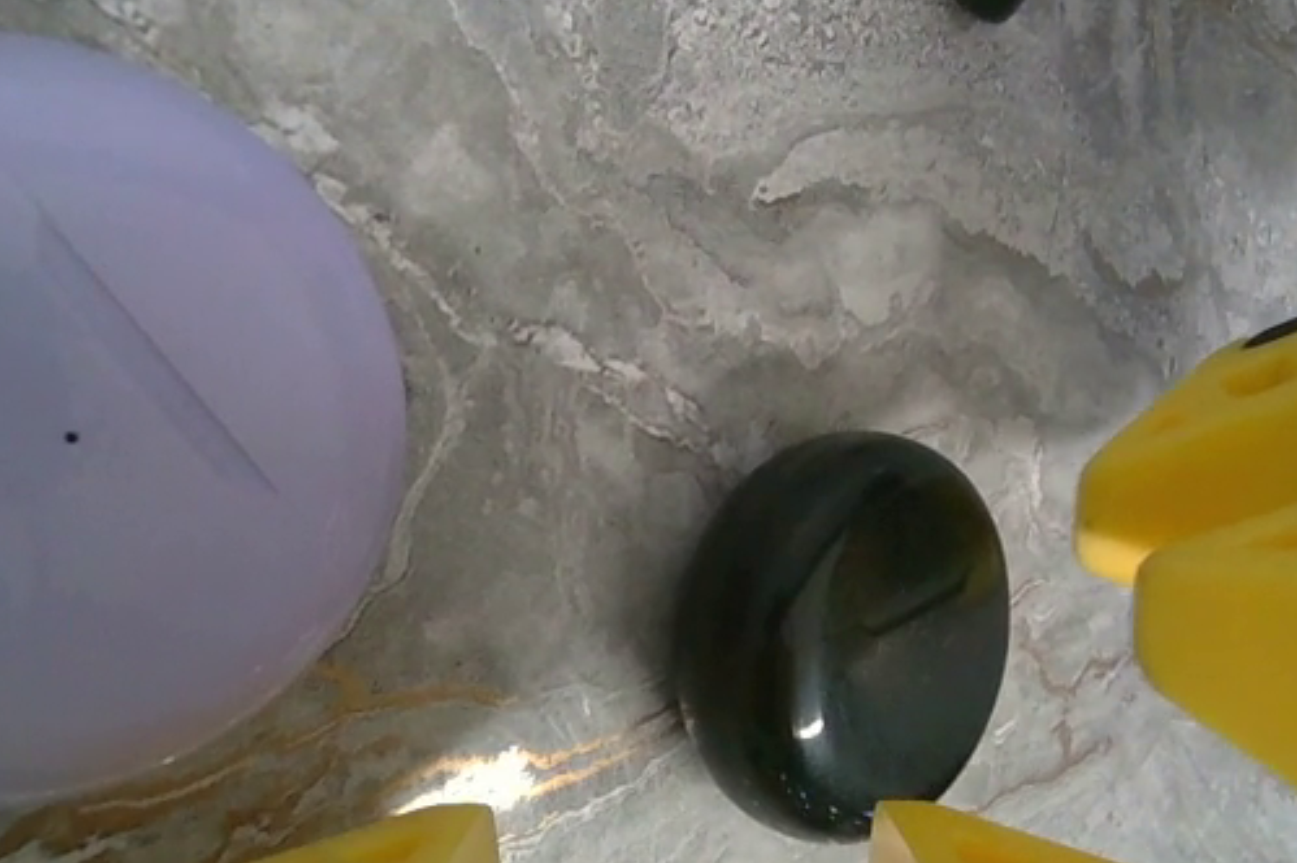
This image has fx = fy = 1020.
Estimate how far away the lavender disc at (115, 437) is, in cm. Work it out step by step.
Real size ~ 4.8 cm
Edge pixels: (115, 61), (115, 781)
Apparent size = 781 - 61 = 720 px
Distance from the camera = focal length * real size / apparent size = 1020 * 4.8 / 720 = 6.8 cm
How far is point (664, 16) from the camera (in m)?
0.117
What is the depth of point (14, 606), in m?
0.062
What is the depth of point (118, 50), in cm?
8.2
